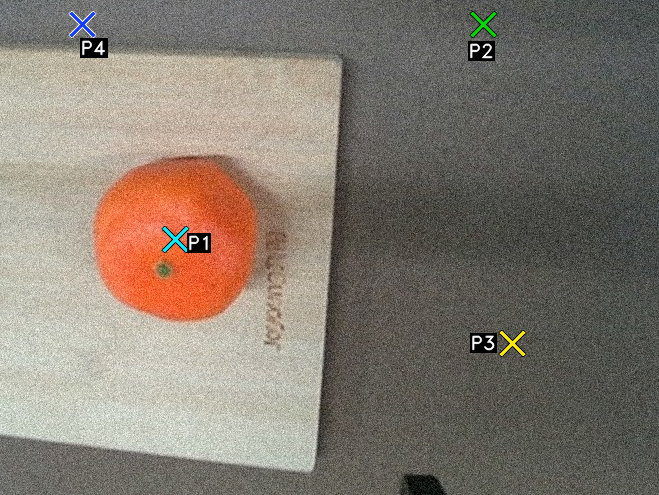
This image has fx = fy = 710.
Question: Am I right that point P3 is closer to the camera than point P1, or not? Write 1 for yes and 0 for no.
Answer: 0

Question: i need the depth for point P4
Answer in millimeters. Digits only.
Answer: 318

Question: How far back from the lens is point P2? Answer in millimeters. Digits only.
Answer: 315

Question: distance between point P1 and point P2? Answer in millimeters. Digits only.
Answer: 162

